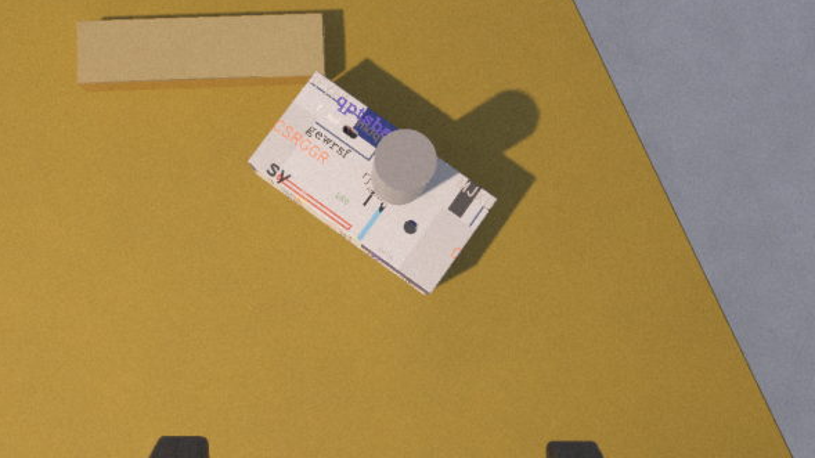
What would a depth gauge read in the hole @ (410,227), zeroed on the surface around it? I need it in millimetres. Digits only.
13
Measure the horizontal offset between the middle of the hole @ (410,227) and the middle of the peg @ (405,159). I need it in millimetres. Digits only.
30
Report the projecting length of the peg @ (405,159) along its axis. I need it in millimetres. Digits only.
57
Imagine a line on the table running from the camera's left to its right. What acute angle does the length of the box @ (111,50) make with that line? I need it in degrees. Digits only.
3
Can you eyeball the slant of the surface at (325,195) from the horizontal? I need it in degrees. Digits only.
0
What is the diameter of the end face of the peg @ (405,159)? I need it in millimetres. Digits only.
33
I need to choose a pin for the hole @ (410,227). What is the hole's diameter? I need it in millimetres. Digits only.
9
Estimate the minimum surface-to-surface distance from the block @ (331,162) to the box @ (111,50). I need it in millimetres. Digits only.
5
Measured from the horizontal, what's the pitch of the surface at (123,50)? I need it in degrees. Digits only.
0
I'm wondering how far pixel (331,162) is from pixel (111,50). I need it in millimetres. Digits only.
163
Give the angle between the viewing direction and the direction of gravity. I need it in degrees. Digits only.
7
